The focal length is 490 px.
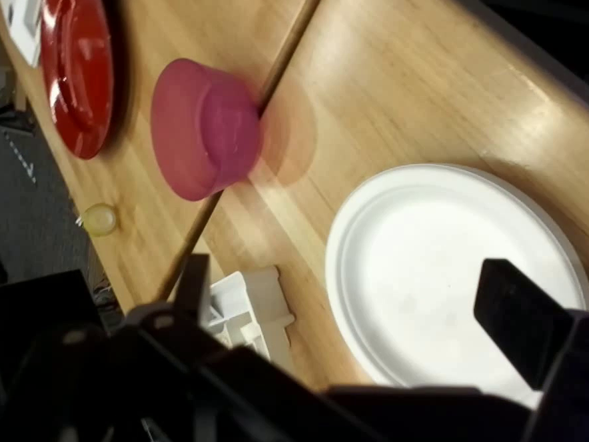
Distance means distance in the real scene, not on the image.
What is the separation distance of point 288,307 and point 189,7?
292 millimetres

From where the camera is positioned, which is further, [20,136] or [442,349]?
[20,136]

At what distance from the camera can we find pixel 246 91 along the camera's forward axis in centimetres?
40.4

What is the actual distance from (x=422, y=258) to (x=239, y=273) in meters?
0.151

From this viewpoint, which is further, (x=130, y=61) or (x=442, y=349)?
(x=130, y=61)

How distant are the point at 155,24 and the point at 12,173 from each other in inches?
180.79

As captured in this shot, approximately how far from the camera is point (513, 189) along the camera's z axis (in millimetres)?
252

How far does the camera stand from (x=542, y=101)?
0.819 feet

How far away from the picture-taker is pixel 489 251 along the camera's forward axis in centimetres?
27.8

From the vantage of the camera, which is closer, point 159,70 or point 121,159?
point 159,70

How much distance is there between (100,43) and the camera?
0.599 meters

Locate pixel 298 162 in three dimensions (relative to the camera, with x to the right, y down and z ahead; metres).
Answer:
(0.002, -0.046, 0.383)

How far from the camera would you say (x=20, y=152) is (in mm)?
4102

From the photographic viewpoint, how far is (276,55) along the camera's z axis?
1.252 ft

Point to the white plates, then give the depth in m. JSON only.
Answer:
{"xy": [428, 259], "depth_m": 0.306}

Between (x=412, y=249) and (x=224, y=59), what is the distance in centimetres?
24.1

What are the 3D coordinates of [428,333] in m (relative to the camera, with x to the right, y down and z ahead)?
(0.083, 0.070, 0.313)

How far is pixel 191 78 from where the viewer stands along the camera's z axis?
395mm
